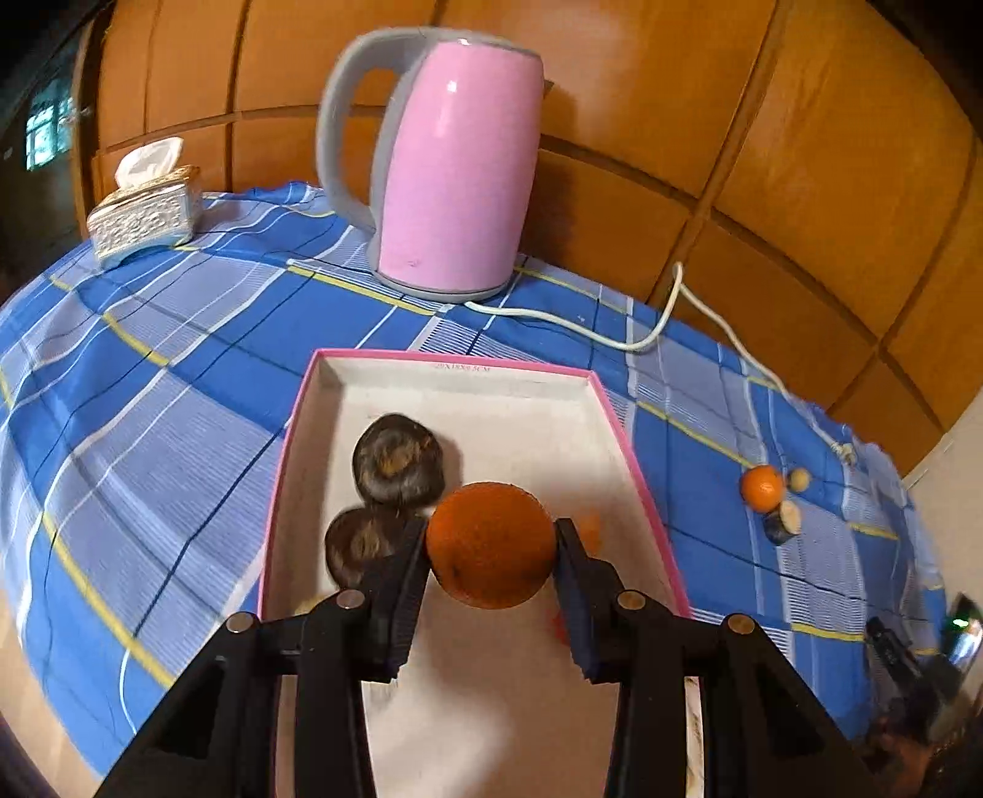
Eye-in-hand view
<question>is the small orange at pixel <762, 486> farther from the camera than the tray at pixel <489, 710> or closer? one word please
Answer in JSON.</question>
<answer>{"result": "farther"}</answer>
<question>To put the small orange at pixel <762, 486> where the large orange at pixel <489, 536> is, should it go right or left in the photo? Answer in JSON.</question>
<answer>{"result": "left"}</answer>
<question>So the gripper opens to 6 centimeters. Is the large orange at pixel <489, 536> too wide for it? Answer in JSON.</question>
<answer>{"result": false}</answer>
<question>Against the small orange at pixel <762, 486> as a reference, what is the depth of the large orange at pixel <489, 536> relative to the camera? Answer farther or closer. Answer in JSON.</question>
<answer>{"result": "closer"}</answer>
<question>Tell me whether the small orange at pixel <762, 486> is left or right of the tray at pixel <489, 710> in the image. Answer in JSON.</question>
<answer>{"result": "right"}</answer>
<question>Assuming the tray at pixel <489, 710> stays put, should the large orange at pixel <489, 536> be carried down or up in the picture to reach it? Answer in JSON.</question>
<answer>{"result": "down"}</answer>
